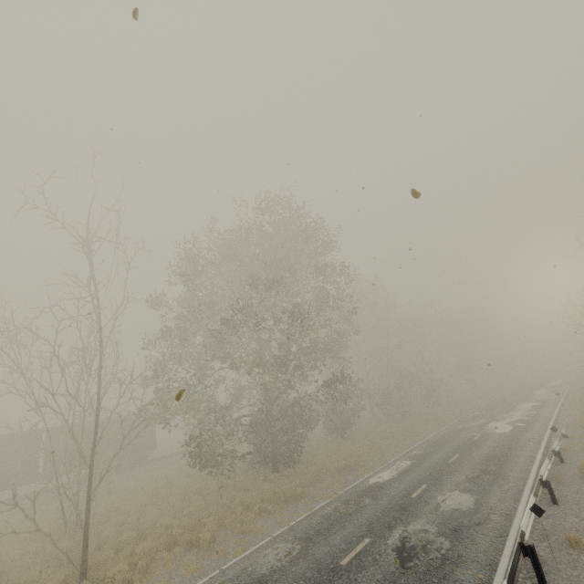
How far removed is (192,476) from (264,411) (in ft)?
28.7

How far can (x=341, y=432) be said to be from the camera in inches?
1040

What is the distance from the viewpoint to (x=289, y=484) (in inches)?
673

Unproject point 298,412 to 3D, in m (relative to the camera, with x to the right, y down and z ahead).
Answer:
(0.53, 9.31, 22.48)

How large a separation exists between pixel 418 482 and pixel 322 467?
6.79 m

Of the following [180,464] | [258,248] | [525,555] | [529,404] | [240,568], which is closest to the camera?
[525,555]

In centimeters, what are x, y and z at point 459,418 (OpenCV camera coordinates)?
(1614, 1218, 2814)

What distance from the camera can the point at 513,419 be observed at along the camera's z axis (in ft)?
76.3

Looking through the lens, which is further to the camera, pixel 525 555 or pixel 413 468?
pixel 413 468

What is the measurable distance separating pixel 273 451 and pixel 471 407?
87.0 feet

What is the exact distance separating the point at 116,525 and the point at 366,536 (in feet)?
43.5

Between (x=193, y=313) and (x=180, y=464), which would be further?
(x=180, y=464)

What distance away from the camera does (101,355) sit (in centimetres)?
1316

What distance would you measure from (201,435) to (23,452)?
17093 mm

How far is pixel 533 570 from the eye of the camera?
7.25 meters

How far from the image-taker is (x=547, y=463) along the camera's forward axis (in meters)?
12.4

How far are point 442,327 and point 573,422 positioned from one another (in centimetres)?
3167

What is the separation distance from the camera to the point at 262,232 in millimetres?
20188

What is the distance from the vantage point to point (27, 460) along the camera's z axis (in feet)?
74.7

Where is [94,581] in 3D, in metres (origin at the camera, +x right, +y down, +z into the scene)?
(-6.94, 10.18, 10.26)

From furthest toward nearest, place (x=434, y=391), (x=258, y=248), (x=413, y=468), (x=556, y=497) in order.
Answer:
(x=434, y=391)
(x=258, y=248)
(x=413, y=468)
(x=556, y=497)

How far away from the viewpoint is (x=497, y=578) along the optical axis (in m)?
7.02

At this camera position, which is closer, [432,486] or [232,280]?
[432,486]
